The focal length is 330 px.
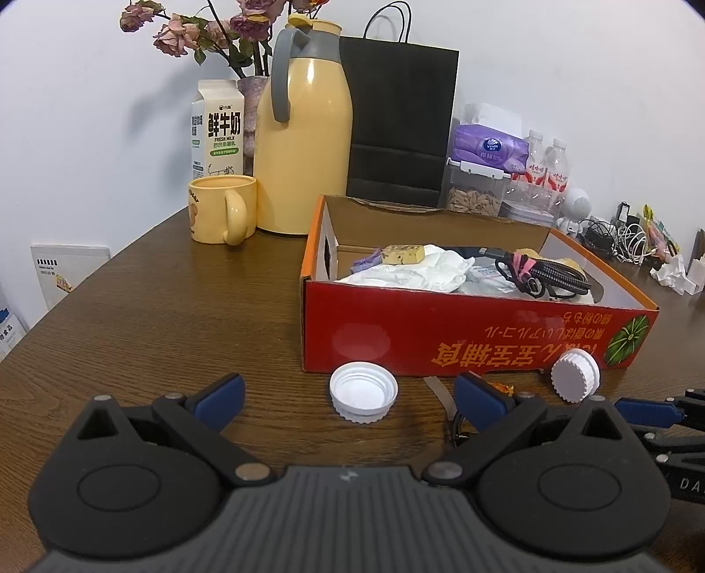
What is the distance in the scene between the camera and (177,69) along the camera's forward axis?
1.725 feet

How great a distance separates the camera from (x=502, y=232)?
0.406 meters

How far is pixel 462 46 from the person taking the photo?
1.649 feet

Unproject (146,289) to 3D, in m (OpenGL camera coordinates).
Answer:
(-0.209, 0.006, -0.292)

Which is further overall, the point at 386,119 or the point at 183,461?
the point at 386,119

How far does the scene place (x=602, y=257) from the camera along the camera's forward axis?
593 millimetres

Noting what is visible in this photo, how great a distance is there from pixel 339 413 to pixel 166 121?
73.0 centimetres

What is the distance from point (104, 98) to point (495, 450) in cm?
95.6

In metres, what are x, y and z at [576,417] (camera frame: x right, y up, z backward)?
(0.064, -0.035, -0.072)

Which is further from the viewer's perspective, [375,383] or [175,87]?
[175,87]

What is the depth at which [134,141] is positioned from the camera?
1.967 feet

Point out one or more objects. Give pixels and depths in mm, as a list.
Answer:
- tissue pack (489,148): 485 mm
- red cardboard box (463,340): 205 mm
- white screw cap (364,392): 188 mm
- yellow thermos (304,146): 391 mm
- milk carton (218,132): 448 mm
- black paper bag (401,124): 503 mm

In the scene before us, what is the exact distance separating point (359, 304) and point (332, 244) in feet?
0.624

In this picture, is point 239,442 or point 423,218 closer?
point 239,442

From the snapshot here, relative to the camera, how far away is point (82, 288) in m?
0.277

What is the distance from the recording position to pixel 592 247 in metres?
0.628

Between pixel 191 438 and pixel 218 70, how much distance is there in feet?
2.400

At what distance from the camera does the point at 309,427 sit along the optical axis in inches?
7.10
